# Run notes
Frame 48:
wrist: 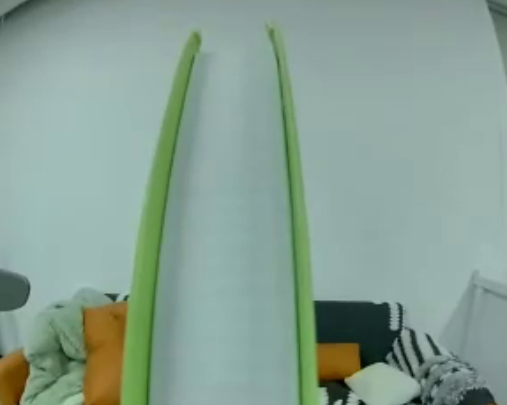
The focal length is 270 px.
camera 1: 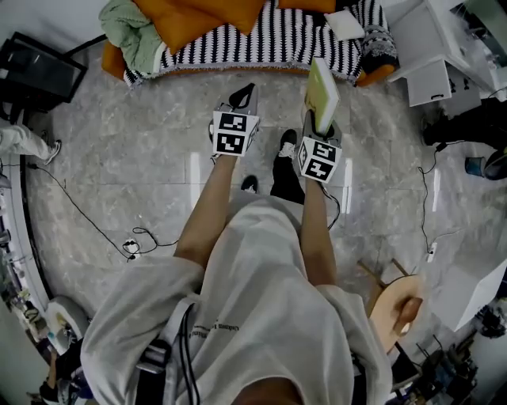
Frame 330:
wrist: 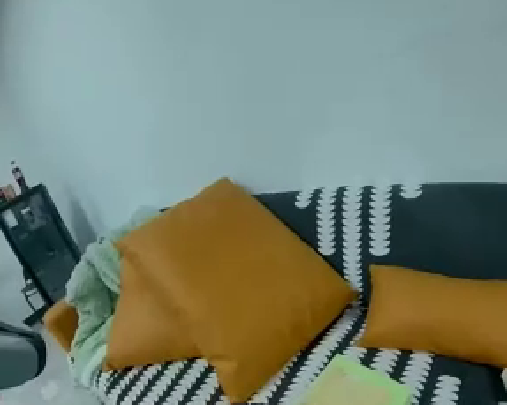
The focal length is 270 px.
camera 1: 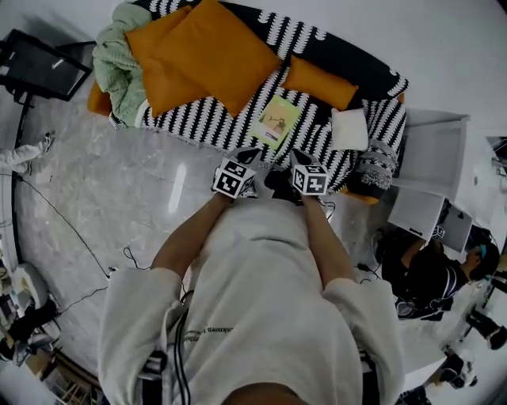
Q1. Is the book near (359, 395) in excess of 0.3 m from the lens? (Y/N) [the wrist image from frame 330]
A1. Y

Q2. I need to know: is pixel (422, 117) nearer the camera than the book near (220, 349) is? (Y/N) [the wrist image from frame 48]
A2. N

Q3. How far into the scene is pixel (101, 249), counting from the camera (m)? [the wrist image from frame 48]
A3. 1.220 m

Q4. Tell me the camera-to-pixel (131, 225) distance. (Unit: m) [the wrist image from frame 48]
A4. 1.217 m

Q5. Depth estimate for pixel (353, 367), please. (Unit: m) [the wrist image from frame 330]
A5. 0.425 m

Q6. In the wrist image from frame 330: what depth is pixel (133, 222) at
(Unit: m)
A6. 0.962 m

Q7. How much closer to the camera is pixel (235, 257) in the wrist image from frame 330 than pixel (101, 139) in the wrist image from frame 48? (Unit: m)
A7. 0.646 m

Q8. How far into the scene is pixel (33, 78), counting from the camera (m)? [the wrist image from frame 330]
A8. 1.459 m

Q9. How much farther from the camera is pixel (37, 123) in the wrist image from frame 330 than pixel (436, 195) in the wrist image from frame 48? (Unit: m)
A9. 0.537 m

